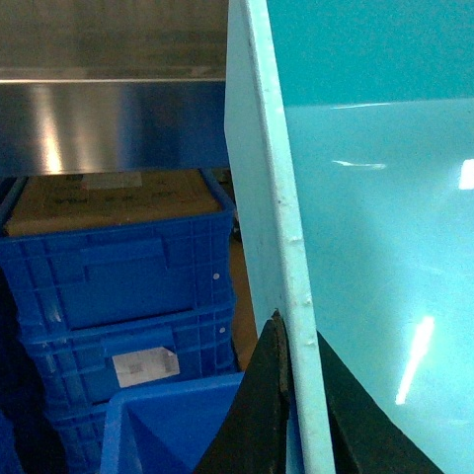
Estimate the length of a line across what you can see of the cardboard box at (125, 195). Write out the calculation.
Physical size ~ 29.3 cm
Opposite edges: (13, 208), (207, 187)
Apparent size = sqrt((207 - 13)**2 + (208 - 187)**2) = 195 px
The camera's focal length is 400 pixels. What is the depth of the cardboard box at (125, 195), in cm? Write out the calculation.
Depth = focal length * physical size / apparent size = 400 * 29.3 / 195 = 60.1 cm
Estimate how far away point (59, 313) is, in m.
0.571
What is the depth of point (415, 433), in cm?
15.9
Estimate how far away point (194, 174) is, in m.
0.734
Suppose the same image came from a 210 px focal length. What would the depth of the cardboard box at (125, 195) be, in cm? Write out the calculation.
Depth = focal length * physical size / apparent size = 210 * 29.3 / 195 = 31.6 cm
